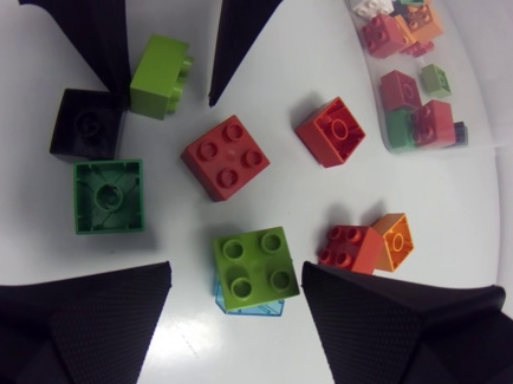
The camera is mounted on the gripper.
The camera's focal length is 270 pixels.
Relative to the camera, the green brick @ (257,266) sits at a depth of 10.9 centimetres.
The physical width of the green brick @ (257,266) comes out to 3.1 centimetres.
